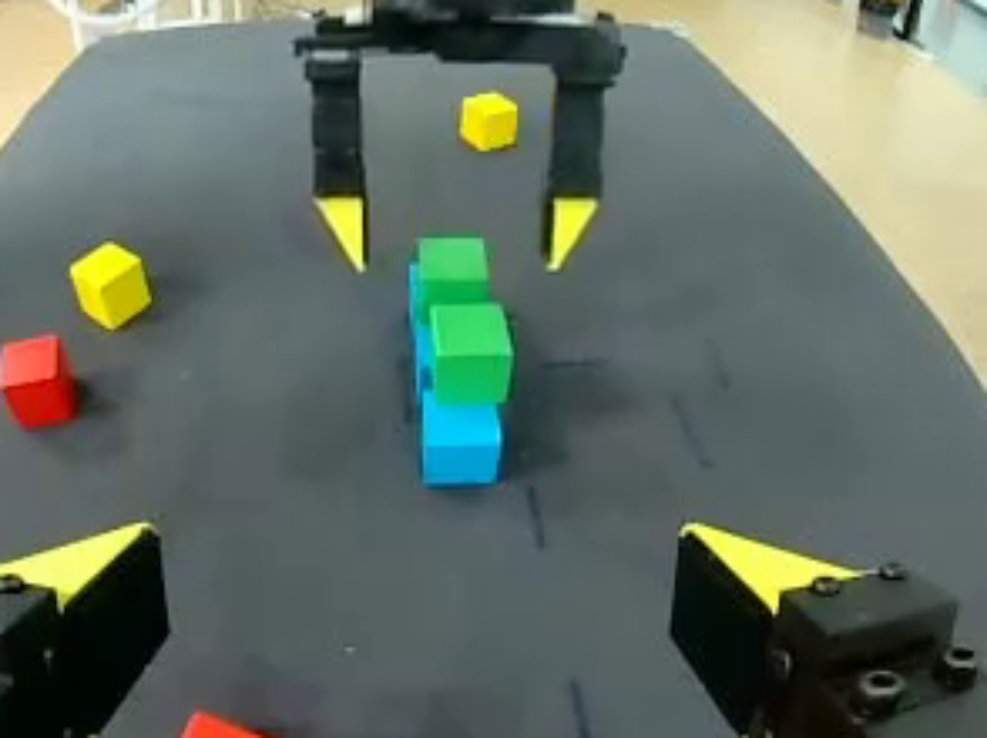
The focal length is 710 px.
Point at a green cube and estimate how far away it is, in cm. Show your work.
Location: (471, 337)
Edges: (471, 303), (471, 404)
Apparent span = 404 - 303 = 101 px
True span ≈ 4.1 cm
Distance from the camera = focal length × true span / apparent span = 710 × 4.1 / 101 = 28.8 cm
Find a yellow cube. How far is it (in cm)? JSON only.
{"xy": [105, 276], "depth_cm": 34.5}
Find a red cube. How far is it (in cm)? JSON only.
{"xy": [38, 394], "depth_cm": 28.9}
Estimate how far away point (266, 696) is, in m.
0.215
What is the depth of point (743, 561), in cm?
8.5
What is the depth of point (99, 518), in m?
0.267
